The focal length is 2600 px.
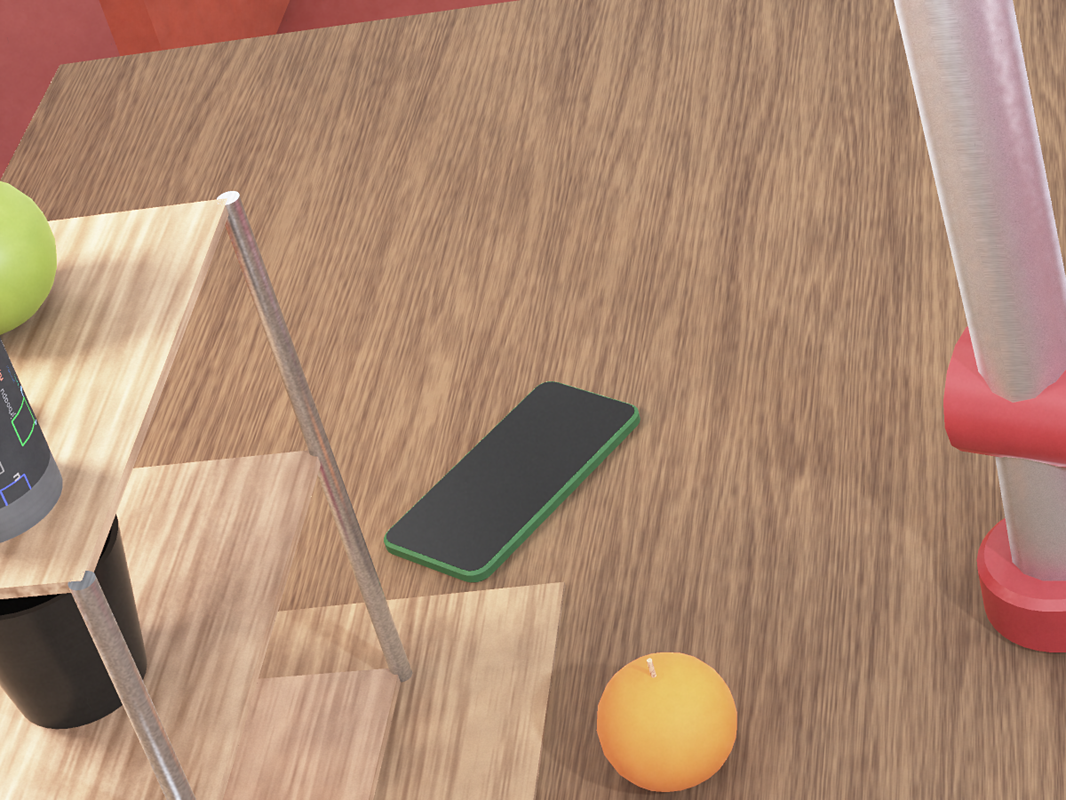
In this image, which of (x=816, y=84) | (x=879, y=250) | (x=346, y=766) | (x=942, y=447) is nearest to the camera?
(x=346, y=766)

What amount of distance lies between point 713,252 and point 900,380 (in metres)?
0.19

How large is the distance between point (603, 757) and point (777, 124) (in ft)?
1.82

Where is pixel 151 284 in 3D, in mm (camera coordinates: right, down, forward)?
(-165, -50, 1126)

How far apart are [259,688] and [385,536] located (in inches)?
4.82

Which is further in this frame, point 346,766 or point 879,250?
point 879,250

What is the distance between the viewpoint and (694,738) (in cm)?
120.3

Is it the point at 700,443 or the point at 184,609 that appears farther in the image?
the point at 700,443

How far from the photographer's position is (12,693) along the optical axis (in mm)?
1128

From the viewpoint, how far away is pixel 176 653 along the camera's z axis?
116.0 centimetres

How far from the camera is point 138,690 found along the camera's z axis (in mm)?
1003

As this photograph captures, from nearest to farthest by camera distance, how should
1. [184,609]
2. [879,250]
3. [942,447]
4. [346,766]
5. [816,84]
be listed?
[184,609] < [346,766] < [942,447] < [879,250] < [816,84]

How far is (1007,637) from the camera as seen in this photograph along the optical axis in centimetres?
126.1

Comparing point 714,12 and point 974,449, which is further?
point 714,12

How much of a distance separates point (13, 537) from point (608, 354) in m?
0.58

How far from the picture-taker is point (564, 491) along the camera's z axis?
1.43 metres

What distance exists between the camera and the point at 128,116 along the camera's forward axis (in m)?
1.89

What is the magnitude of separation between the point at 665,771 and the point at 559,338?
0.41 m

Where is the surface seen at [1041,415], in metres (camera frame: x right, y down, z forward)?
(0.228, 0.007, 1.170)

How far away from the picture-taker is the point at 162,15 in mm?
3096

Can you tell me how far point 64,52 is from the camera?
141.60 inches

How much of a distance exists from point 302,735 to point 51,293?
0.974 ft

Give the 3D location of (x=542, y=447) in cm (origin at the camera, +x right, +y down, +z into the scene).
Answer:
(0.5, 2.7, 145.9)
